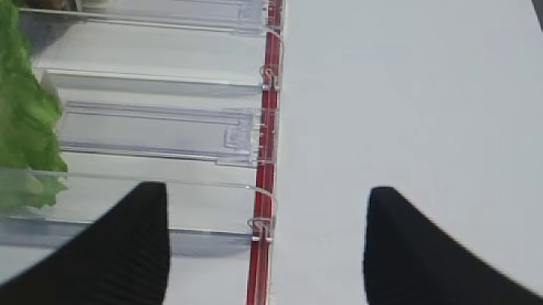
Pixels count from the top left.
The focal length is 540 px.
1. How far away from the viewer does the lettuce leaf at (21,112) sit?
Approximately 0.254 meters.
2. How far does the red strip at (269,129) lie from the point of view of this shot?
Its depth is about 0.342 meters.
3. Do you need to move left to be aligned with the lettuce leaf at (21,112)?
Yes
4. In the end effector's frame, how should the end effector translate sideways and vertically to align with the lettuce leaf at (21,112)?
It's 0.117 meters to the left and 0.030 meters down in the gripper's frame.
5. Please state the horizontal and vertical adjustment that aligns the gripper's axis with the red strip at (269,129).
Aligning the claw with the red strip at (269,129) in the tool frame takes 0.001 meters to the left and 0.075 meters down.
